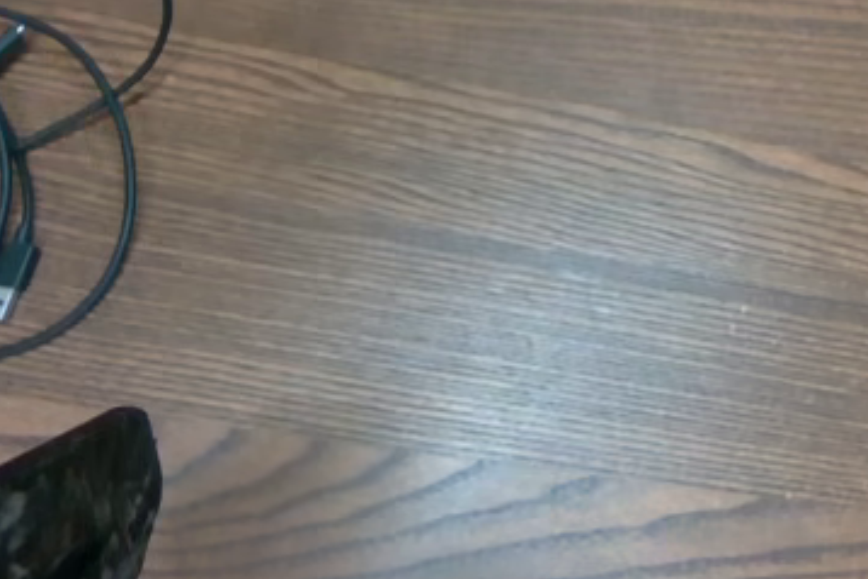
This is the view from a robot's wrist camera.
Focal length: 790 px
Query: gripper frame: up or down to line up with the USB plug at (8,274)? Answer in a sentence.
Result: To aim directly at the USB plug at (8,274), the end effector must shift, in its own frame, down.
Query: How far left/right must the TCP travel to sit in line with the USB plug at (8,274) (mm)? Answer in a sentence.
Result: The left/right gap between the gripper fingers and the USB plug at (8,274) measures 207 millimeters to the left.
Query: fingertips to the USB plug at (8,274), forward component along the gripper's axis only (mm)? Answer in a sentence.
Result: In the pointing direction, the distance still to close between the jaws and the USB plug at (8,274) is 180 millimeters.
